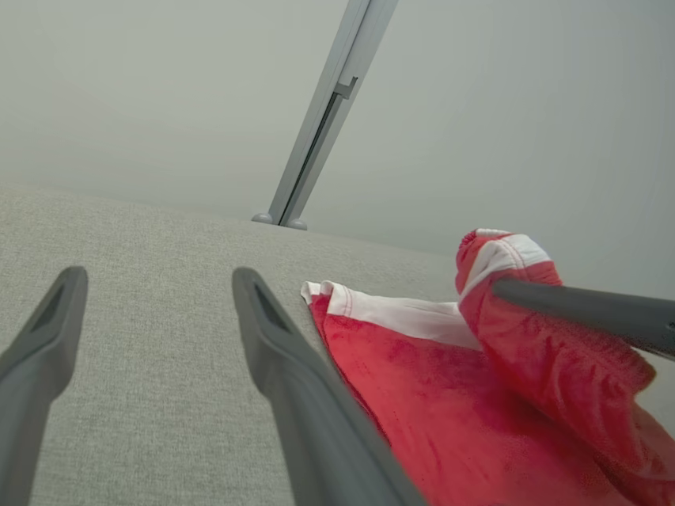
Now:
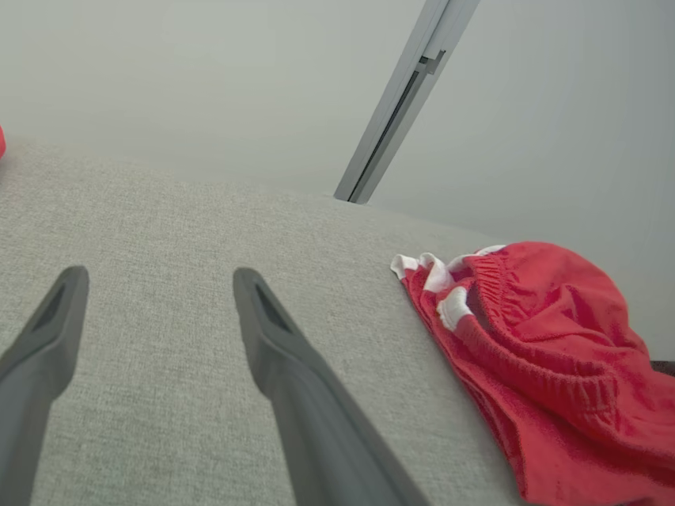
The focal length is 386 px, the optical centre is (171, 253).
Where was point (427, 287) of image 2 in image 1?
[330, 311]
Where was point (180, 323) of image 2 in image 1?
[97, 370]
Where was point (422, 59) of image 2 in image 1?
[338, 86]
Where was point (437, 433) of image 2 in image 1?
hidden
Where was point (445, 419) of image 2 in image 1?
hidden
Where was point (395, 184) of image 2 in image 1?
[323, 200]
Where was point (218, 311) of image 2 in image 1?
[134, 354]
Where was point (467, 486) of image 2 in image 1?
hidden
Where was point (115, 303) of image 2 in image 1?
hidden
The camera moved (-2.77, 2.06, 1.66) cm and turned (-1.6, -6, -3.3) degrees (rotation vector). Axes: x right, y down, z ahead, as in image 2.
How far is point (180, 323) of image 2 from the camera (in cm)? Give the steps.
In image 1: (97, 370)
Lens distortion: small
Corrected for the turn = (97, 370) rotated by (1.6, 6, 3.3) degrees = (133, 353)
Shift in x = 133 - 180 = -47 px
Pixels from centre = 133 - 171 = -38 px
Depth = (focal length × move right - pixels from centre × move ahead) / shift = (386 × (-2.77) - (-38) × 1.66) / (-47) = (-1069.22 - (-63.08)) / (-47) = -1006.14 / (-47) = 21.4 cm
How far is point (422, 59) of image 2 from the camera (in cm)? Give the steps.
In image 1: (338, 86)
Lens distortion: too large to triangulate
Depth ≈ 56.8 cm
